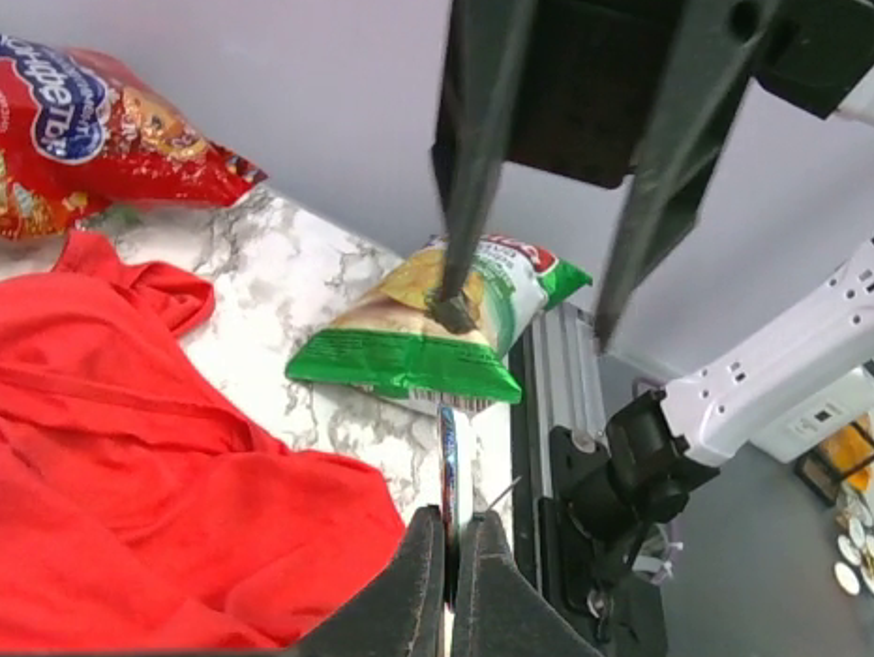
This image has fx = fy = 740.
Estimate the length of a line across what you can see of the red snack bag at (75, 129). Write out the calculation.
Actual size: about 12.9 cm
Edges: (75, 49), (75, 222)
Size in pixels = 222 - 49 = 173 px
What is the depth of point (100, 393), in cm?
44.6
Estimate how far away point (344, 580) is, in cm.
47.8
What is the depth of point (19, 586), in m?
0.37
